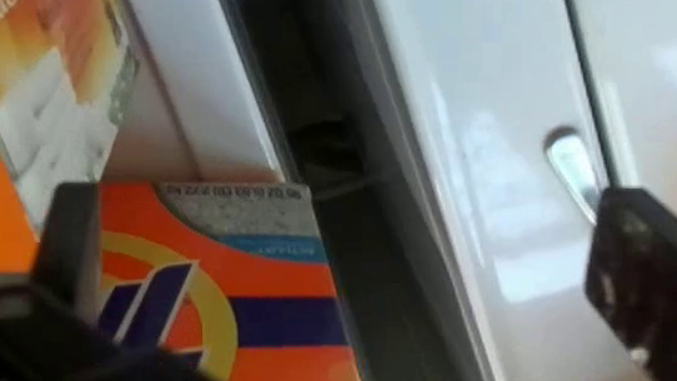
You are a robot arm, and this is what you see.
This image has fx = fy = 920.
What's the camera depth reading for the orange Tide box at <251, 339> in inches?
That's 13.7 in.
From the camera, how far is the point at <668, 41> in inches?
Around 17.9 in.
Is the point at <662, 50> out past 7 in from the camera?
yes
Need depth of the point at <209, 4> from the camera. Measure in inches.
Roughly 16.1 in.
